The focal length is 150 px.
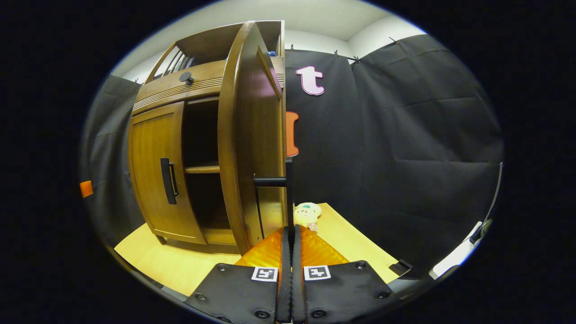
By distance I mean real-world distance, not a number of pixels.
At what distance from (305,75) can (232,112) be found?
90.7cm

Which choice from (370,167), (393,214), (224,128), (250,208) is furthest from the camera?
(370,167)

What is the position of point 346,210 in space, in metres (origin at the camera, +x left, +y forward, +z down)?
(-0.384, 0.858, 0.344)

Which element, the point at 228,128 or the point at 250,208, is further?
the point at 250,208

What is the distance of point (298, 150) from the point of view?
0.769 m

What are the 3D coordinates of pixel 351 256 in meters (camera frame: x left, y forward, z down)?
(-0.162, 0.276, 0.270)

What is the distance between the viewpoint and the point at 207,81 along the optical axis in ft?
0.662

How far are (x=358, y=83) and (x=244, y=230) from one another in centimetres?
117.9

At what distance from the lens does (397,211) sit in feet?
1.927

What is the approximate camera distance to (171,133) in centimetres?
20.3

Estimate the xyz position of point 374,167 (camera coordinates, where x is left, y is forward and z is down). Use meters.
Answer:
(-0.511, 0.756, 0.013)

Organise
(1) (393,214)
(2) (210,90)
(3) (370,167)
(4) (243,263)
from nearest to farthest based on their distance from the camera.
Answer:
1. (4) (243,263)
2. (2) (210,90)
3. (1) (393,214)
4. (3) (370,167)

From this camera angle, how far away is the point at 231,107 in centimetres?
9.9

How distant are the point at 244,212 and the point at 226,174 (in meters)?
0.040

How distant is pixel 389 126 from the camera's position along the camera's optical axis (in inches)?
26.06

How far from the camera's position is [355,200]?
0.855 m

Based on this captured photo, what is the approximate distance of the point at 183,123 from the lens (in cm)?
20.9

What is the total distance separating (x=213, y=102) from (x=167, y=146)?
0.442 feet

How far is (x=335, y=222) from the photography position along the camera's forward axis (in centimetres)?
49.4

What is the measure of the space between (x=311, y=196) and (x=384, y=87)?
93.7 centimetres

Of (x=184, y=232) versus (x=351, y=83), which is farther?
(x=351, y=83)

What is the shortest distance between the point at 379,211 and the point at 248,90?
0.911m

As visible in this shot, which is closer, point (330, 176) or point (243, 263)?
point (243, 263)
